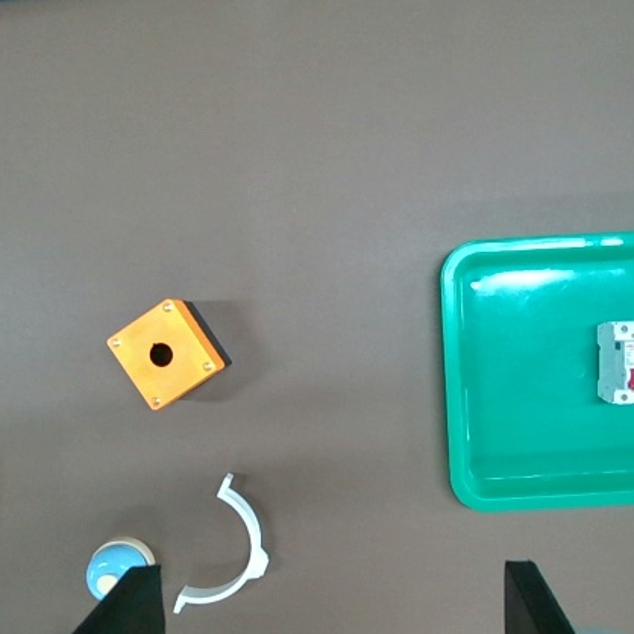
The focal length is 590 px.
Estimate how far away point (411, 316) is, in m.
0.591
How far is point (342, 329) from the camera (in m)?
0.593
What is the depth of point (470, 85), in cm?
57.3
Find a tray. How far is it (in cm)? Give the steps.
Pixel: (536, 440)
Opposite edges: (611, 234), (626, 502)
Size in the image = √((626 - 611)² + (502 - 234)²) = 268 px
True size ≈ 26.2 cm
Depth = focal length · true size / size in the image = 590 · 26.2 / 268 = 57.7 cm
